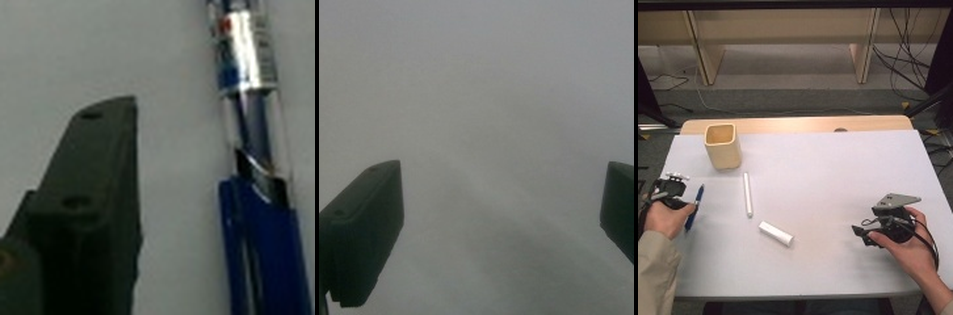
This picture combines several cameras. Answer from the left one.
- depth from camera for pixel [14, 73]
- I'd say 14.2 cm.
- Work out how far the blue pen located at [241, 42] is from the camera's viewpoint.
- About 13.1 cm.
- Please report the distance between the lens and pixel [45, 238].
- Estimated at 7.3 cm.
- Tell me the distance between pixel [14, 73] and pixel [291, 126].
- The distance is about 5.8 cm.
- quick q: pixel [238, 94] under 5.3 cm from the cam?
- no
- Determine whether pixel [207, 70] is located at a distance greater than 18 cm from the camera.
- no
